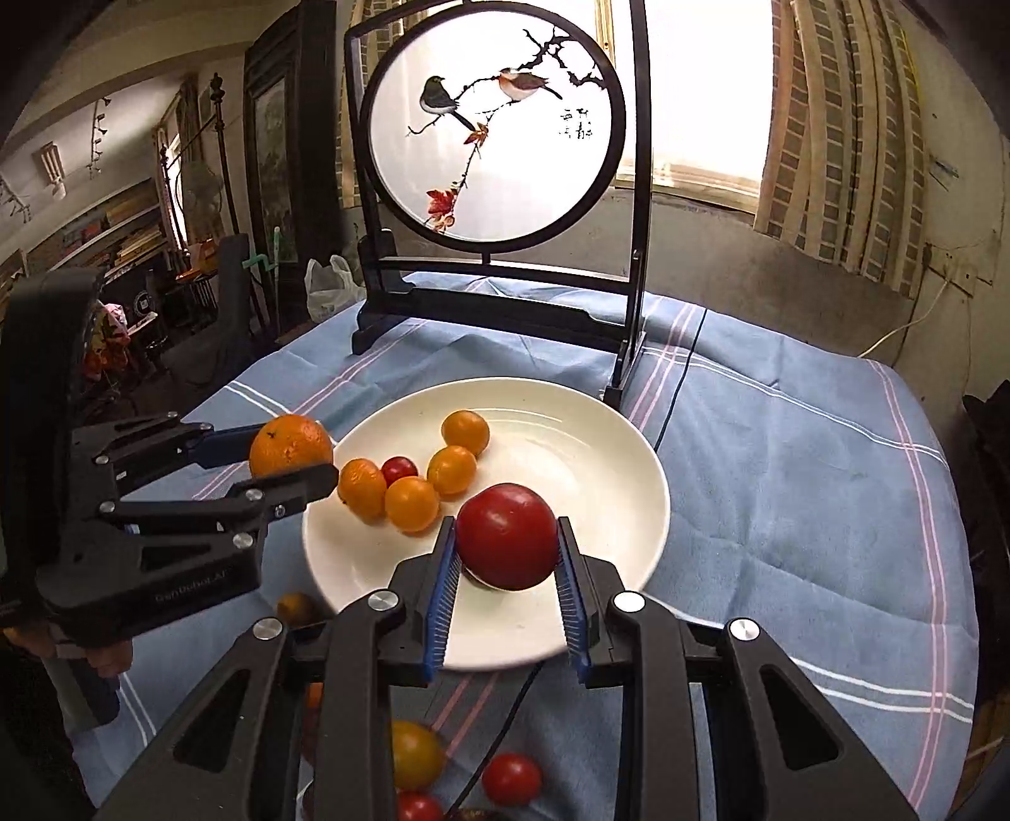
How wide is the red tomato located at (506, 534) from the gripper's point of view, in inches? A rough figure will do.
1 in
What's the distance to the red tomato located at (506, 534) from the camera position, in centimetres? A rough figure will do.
10 cm
